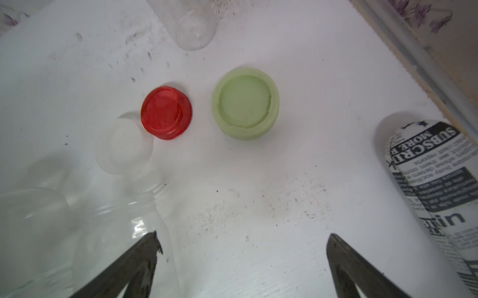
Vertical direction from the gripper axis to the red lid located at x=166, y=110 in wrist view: up
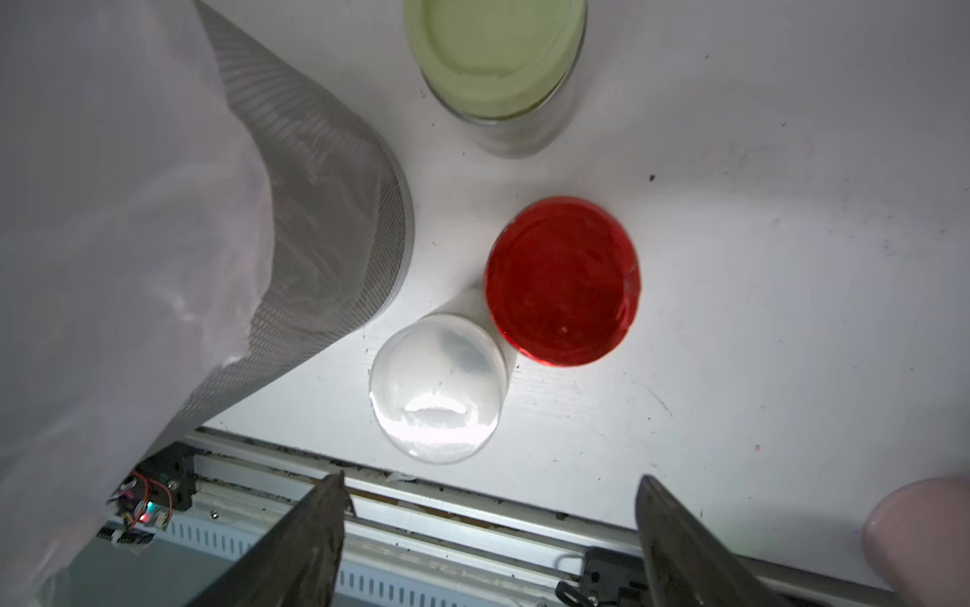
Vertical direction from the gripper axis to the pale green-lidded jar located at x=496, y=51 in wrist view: up
